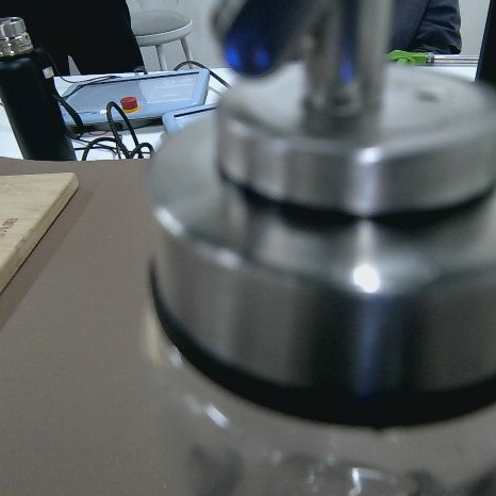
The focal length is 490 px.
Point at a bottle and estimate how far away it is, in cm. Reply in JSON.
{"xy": [20, 67], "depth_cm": 63.2}
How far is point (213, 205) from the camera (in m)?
0.28
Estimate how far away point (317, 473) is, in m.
0.21
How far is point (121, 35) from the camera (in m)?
1.48
